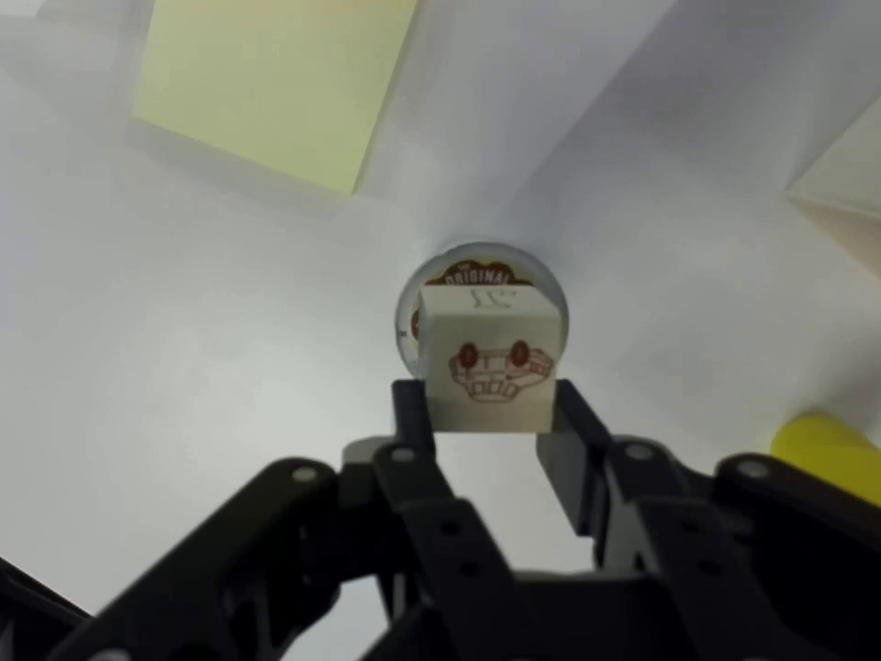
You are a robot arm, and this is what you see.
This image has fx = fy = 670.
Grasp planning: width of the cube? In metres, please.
Close to 0.031 m.
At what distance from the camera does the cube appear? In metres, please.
The cube sits about 0.150 m away.
